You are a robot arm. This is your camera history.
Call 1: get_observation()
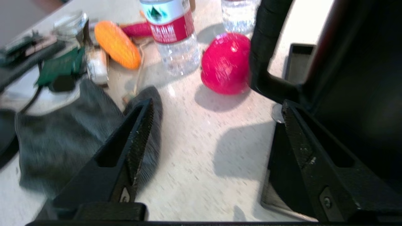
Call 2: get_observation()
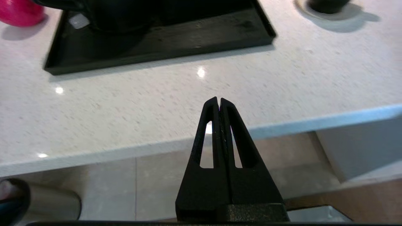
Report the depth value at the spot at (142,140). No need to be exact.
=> around 26 centimeters
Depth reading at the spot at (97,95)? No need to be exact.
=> around 30 centimeters
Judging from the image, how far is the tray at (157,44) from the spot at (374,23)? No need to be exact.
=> around 36 centimeters
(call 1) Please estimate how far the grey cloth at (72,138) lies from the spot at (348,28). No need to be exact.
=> around 30 centimeters
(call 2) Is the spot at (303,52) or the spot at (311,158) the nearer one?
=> the spot at (303,52)
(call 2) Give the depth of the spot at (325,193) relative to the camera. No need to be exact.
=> around 94 centimeters
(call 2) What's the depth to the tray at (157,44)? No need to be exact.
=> around 34 centimeters
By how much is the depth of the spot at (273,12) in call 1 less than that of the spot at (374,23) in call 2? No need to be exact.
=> 21 centimeters
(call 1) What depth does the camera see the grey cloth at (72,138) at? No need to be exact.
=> around 25 centimeters
